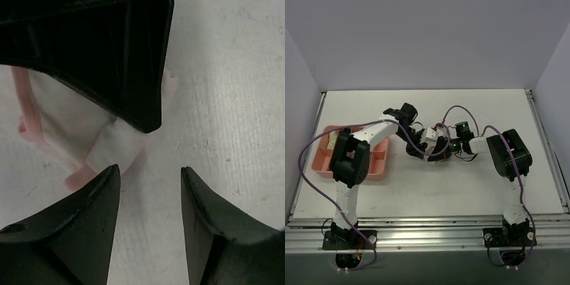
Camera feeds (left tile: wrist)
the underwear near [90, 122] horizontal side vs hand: left
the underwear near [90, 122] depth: 190 mm
